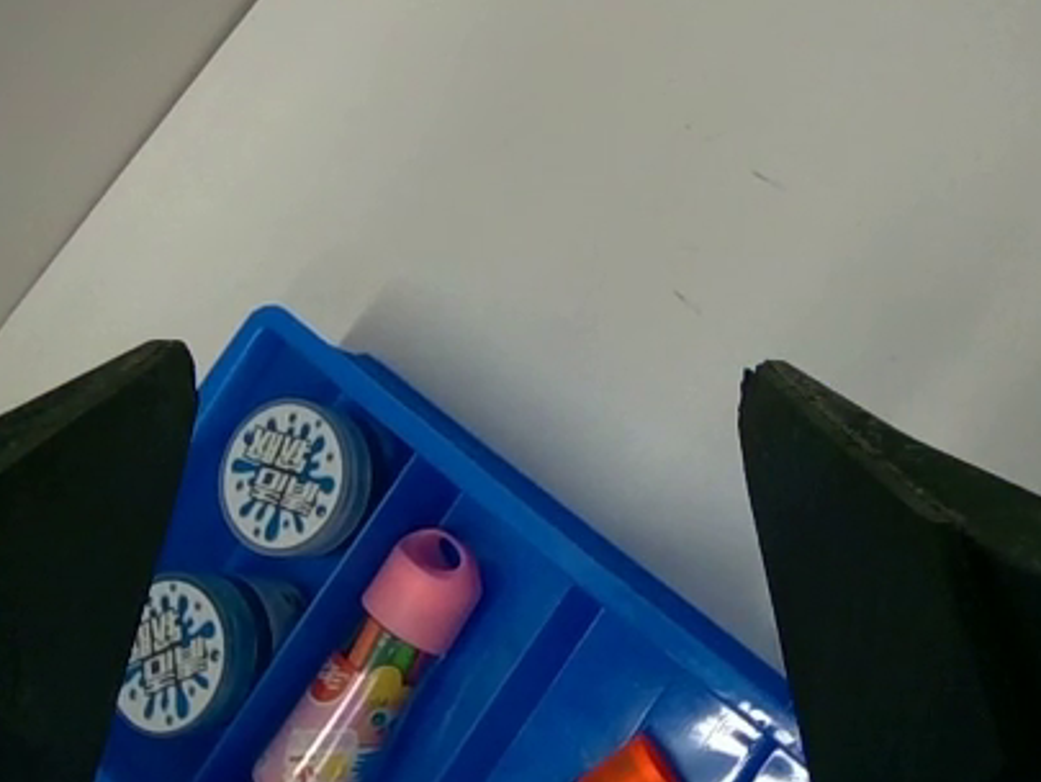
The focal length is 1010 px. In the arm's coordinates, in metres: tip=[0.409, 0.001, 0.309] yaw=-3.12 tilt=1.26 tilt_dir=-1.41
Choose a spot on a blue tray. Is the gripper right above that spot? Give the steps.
Blue tray: pixel (579, 654)
Spot straight below the gripper: (785, 537)
Gap right in the picture ≈ -0.085 m
Gap up in the picture ≈ -0.045 m
Picture right, in the arm's axes = (cos(yaw), sin(yaw)) = (cos(-3.12), sin(-3.12)) = (-1.000, -0.022)
Picture up, in the arm's axes = (-sin(yaw), cos(yaw)) = (0.022, -1.000)
Move = gap right · picture right + gap up · picture up = -0.085 · (-1.000, -0.022) + (-0.045) · (0.022, -1.000) = (0.084, 0.047) m
New position = tip + move = (0.409, 0.001) + (0.084, 0.047) = (0.493, 0.048) m
Distance to move = √(0.084² + 0.047²) = 0.096 m
Lined up (within 0.02 m)? 0.096 ≥ 0.02, so no
